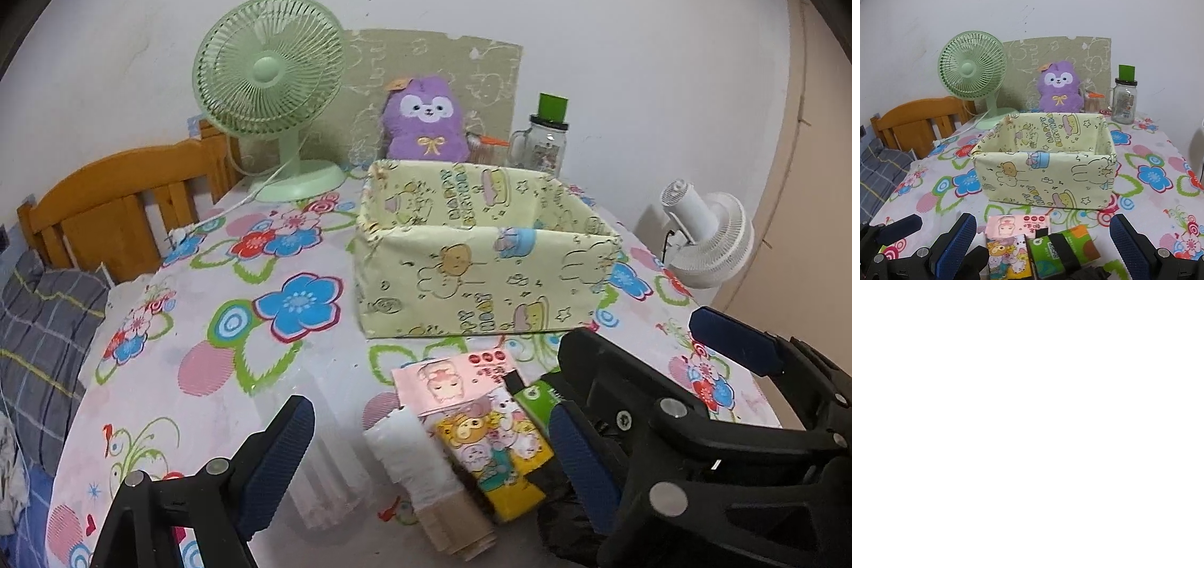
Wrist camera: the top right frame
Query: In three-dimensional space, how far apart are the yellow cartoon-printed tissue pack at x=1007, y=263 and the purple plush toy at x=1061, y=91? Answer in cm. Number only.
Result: 48.8
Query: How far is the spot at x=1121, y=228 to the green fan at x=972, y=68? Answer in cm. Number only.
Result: 48.9
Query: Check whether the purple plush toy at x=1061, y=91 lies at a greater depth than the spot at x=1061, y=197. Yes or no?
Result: Yes
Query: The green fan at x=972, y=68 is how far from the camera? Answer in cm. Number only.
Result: 44.2
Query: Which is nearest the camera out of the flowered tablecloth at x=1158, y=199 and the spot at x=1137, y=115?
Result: flowered tablecloth at x=1158, y=199
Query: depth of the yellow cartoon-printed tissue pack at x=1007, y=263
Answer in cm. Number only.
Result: 15.8
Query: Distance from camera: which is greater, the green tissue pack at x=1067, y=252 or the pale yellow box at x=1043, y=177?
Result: pale yellow box
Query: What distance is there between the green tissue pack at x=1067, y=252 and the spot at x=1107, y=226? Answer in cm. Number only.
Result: 8.3
